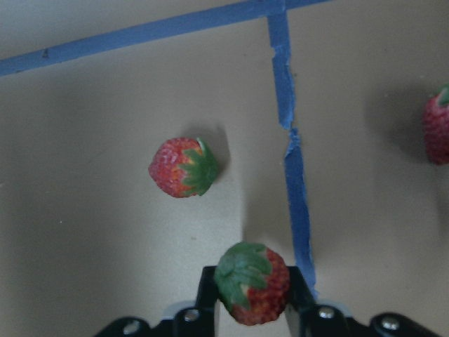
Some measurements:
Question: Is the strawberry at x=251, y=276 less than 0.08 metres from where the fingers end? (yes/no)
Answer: yes

